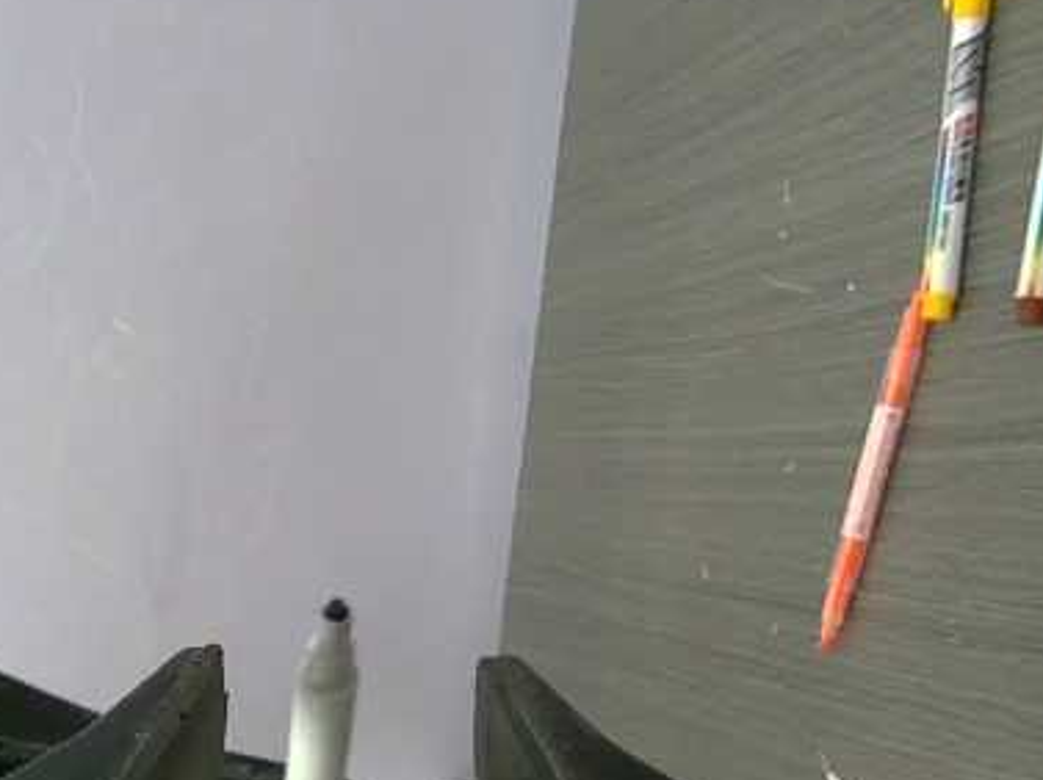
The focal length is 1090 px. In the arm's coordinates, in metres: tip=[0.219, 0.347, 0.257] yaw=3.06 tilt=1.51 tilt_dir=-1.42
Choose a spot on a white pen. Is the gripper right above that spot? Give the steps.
White pen: at (327, 684)
Spot straight below the gripper: (348, 676)
Gap right in the image ≈ -0.006 m
Gap up in the image ≈ 0.001 m
Image right, in the arm's axes = (cos(yaw), sin(yaw)) = (cos(3.06), sin(3.06)) = (-0.997, 0.082)
Image up, in the arm's axes = (-sin(yaw), cos(yaw)) = (-0.082, -0.997)
Move = gap right × image right + gap up × image up = -0.006 × (-0.997, 0.082) + 0.001 × (-0.082, -0.997) = (0.006, -0.001) m
Target = tip + move = (0.219, 0.347) + (0.006, -0.001) = (0.225, 0.346) m
Distance to move = √(0.006² + (-0.001)²) = 0.006 m
Lined up (within 0.02 m)? 0.006 < 0.02, so yes
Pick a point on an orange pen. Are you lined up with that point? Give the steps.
Orange pen: at (906, 360)
Spot straight below the gripper: (348, 676)
Gap right in the image ≈ -0.107 m, ignoring height (the point only appears right of the landing spot because of the viewpoint)
Gap up in the image ≈ 0.174 m
Image right, in the arm's axes = (cos(yaw), sin(yaw)) = (cos(3.06), sin(3.06)) = (-0.997, 0.082)
Image up, in the arm's axes = (-sin(yaw), cos(yaw)) = (-0.082, -0.997)
Move = gap right × image right + gap up × image up = -0.107 × (-0.997, 0.082) + 0.174 × (-0.082, -0.997) = (0.092, -0.182) m
Target = tip + move = (0.219, 0.347) + (0.092, -0.182) = (0.311, 0.165) m
Distance to move = √(0.092² + (-0.182)²) = 0.204 m
Lined up (within 0.02 m)? 0.204 ≥ 0.02, so no
